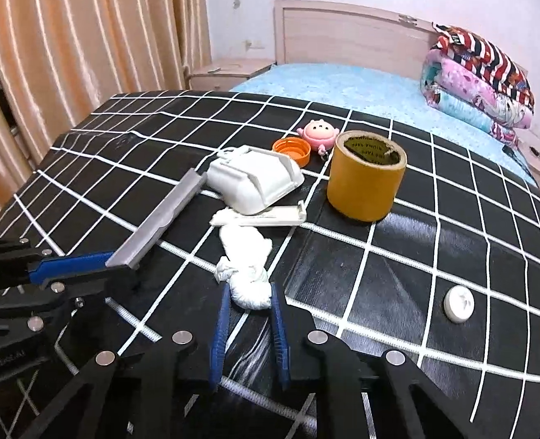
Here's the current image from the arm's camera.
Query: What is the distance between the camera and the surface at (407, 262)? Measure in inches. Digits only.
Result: 4.9
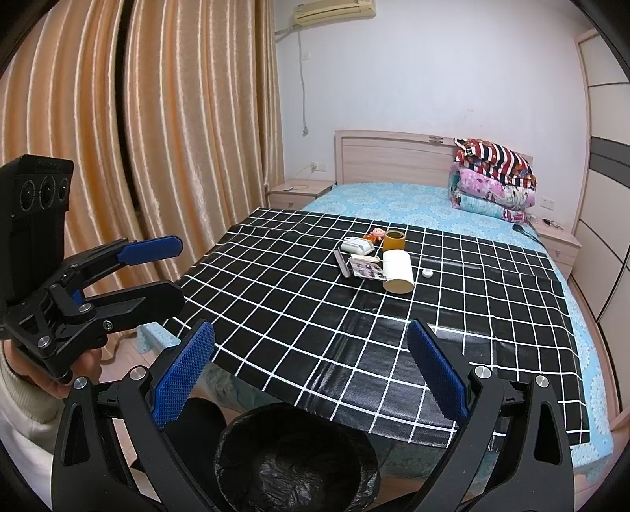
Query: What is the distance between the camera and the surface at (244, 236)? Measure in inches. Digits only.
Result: 23.5
